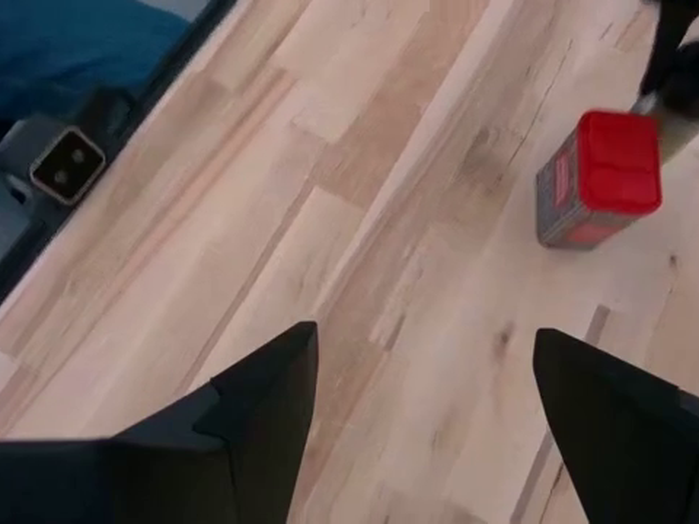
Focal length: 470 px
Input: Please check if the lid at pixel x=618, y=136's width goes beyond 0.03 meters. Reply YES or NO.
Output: YES.
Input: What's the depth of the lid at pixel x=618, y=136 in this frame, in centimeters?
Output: 28.0
